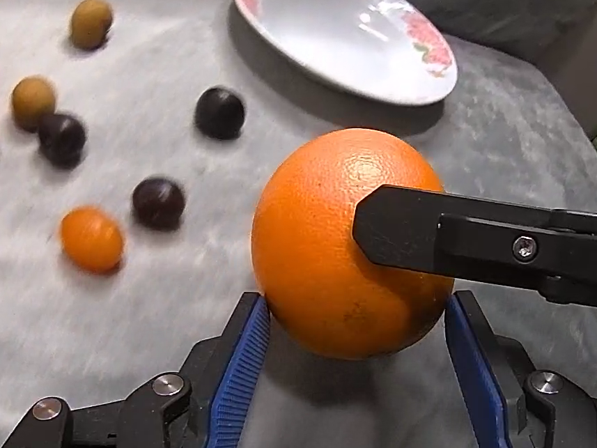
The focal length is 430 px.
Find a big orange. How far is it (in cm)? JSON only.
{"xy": [349, 307], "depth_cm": 10.6}
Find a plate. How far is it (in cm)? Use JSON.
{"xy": [325, 15], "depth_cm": 33.1}
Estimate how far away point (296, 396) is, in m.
0.151
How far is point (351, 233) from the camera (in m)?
0.108
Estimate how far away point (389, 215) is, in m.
0.098
